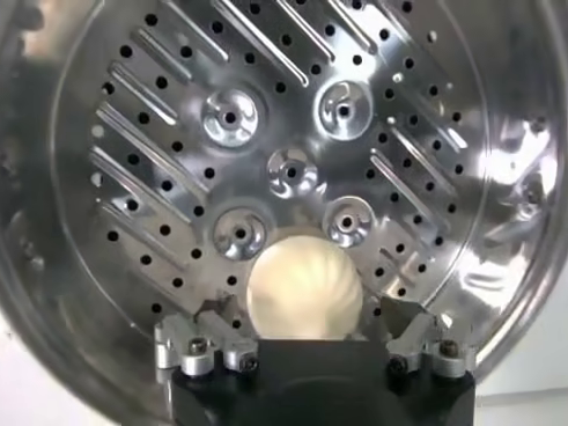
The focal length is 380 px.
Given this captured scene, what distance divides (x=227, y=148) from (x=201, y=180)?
2.5 centimetres

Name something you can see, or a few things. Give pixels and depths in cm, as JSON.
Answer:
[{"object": "perforated tray", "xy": [300, 151], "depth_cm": 24.8}]

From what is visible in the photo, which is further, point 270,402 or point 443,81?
point 443,81

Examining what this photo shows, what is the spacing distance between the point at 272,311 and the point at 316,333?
0.03m

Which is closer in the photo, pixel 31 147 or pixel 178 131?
pixel 31 147

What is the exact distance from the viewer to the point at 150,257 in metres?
0.25

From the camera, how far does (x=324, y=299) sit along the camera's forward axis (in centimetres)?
23.9

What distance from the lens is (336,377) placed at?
14.2 cm

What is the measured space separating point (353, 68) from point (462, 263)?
0.16 meters

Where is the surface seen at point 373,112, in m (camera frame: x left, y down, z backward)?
(-0.058, -0.065, -0.250)

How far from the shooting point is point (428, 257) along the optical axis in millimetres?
278

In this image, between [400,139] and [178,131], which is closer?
[178,131]

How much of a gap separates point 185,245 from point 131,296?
4.7cm

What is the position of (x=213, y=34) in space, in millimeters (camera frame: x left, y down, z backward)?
(41, -104, -225)

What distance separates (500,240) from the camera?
9.82 inches

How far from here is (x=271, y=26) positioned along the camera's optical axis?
229 mm

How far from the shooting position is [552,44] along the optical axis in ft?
0.63

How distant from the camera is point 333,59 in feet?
0.78
